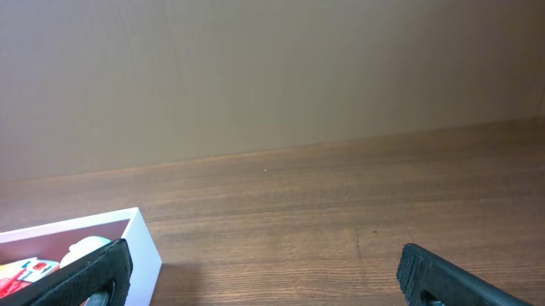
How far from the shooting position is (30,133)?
642mm

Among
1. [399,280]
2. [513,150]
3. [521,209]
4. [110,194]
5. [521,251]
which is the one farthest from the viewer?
[110,194]

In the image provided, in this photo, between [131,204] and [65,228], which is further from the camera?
[131,204]

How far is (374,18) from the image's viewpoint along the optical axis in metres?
0.509

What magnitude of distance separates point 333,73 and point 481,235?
36.9cm

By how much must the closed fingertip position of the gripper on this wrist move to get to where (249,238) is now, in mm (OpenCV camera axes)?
(-27, 85, 288)

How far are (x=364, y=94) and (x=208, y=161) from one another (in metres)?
0.372

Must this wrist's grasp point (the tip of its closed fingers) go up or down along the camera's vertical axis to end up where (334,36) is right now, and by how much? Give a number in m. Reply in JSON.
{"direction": "up", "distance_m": 0.257}

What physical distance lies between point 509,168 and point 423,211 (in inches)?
7.37

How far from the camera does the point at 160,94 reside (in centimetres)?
58.9

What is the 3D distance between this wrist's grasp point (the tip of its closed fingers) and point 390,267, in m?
0.267

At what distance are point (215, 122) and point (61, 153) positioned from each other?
1.292 feet

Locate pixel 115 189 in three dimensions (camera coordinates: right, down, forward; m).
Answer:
(-0.327, 0.079, 0.582)

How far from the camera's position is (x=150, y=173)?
2.036 ft

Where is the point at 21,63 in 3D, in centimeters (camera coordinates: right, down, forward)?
(-51.6, -18.5, 56.9)

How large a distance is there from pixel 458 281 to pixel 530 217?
1.287 ft

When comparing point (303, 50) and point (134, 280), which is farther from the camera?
point (303, 50)

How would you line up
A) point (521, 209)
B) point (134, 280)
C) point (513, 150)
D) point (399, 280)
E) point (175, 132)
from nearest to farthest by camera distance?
point (399, 280), point (134, 280), point (521, 209), point (513, 150), point (175, 132)

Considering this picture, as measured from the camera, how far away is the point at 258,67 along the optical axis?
55.7cm

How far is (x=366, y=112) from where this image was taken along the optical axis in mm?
592

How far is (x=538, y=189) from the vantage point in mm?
383

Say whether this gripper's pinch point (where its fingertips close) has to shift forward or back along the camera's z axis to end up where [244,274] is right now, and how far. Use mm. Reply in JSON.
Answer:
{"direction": "forward", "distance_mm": 232}

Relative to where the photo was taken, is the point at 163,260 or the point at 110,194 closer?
the point at 163,260

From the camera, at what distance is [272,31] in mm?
526

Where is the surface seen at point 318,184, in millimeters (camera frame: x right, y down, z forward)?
(83, 57, 477)

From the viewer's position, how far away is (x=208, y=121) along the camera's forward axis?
61.2cm

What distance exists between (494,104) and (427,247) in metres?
0.435
